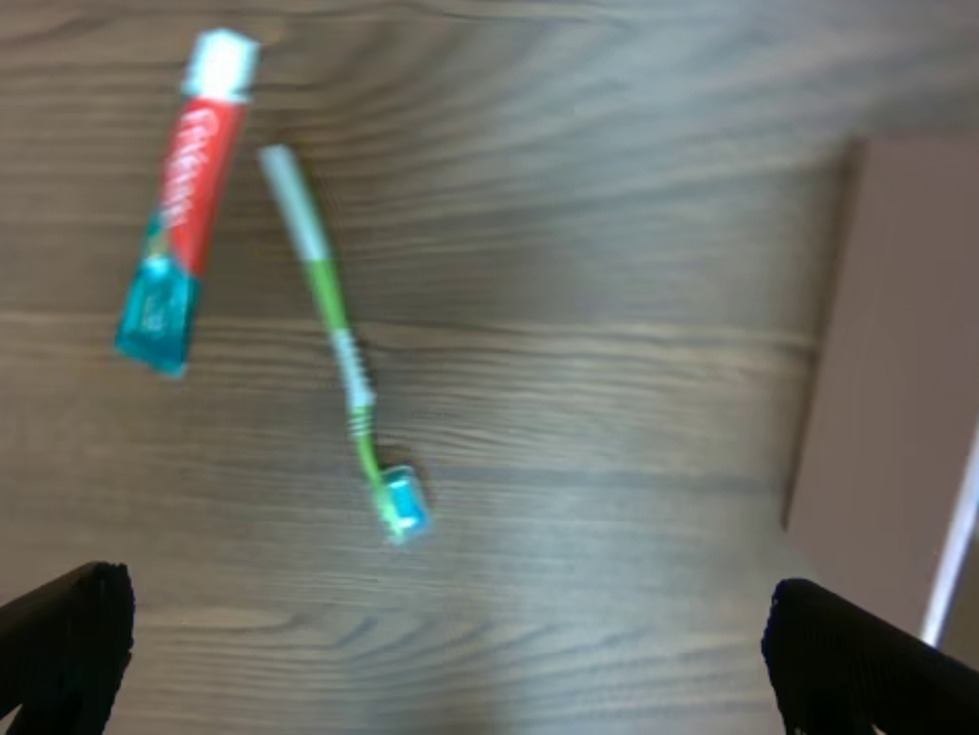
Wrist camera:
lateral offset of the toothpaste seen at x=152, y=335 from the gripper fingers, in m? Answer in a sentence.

My estimate is 0.131 metres left.

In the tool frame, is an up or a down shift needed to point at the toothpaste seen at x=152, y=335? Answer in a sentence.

The gripper should go down.

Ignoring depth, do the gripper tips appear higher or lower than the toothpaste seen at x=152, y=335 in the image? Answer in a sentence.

In the image, the gripper tips appear lower than the toothpaste seen at x=152, y=335.

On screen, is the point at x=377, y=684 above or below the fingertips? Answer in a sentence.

The point at x=377, y=684 appears below the fingertips in the image.

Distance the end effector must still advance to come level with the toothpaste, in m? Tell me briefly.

Something like 0.203 metres.

